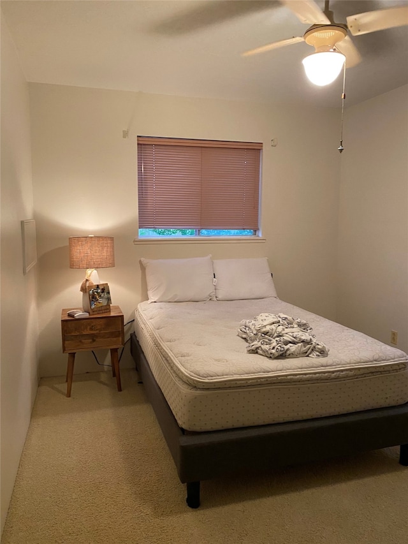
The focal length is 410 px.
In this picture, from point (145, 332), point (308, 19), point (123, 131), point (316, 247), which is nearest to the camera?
point (308, 19)

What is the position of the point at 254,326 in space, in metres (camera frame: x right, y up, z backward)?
(0.31, -0.33, -2.45)

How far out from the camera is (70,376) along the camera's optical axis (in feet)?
10.2

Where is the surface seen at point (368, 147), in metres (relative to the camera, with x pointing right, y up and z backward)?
(1.53, 1.17, -3.79)

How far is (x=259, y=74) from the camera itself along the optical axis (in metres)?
3.07

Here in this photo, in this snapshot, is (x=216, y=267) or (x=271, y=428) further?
(x=216, y=267)

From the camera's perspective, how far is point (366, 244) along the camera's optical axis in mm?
3848

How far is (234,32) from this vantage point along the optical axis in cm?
236

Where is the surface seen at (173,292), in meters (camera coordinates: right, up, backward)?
(-0.26, -0.17, -3.46)

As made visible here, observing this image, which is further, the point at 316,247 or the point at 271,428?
the point at 316,247

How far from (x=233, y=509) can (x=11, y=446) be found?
3.71ft

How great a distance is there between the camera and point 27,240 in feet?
8.97

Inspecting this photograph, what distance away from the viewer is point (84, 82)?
10.8 ft

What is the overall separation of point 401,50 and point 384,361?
2.01 metres

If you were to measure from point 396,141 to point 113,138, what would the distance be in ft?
7.97

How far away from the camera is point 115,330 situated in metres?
3.15

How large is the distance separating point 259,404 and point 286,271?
232 cm

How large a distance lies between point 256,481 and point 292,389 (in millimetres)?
540

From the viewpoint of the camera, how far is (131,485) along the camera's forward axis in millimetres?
2062

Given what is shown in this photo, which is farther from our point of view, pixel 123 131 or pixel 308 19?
pixel 123 131

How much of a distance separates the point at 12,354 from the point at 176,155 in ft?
7.63

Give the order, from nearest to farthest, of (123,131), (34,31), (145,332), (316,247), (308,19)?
(308,19) < (34,31) < (145,332) < (123,131) < (316,247)

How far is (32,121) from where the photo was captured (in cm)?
330
